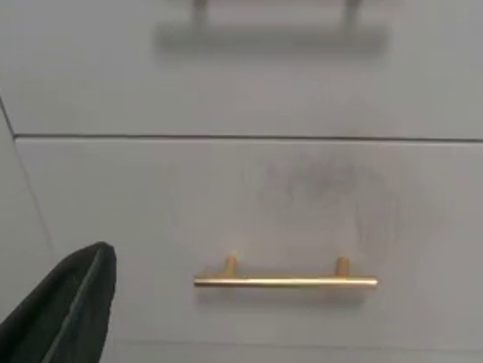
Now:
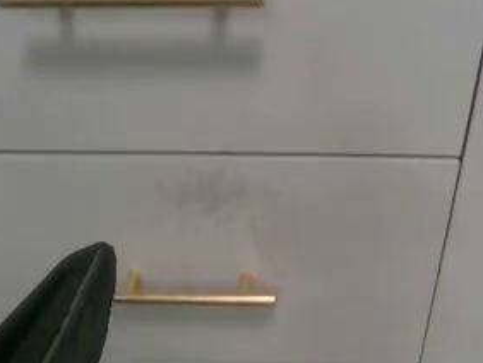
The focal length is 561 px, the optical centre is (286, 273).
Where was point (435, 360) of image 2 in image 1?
out of view
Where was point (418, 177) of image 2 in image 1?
out of view
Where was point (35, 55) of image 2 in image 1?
[163, 40]
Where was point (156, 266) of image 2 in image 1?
[254, 250]
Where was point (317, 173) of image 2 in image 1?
[425, 159]
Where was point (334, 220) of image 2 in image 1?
[434, 206]
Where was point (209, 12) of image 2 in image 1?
out of view
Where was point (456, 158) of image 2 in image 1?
out of view
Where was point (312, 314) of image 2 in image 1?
[397, 300]
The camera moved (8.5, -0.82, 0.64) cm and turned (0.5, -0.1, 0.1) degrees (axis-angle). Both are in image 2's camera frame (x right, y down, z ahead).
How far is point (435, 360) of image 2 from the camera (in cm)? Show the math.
Same point in image 1: out of view, so can't triangulate
Depth ≈ 59.9 cm
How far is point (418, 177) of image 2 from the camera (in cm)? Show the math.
Same point in image 1: out of view, so can't triangulate
Depth ≈ 43.2 cm
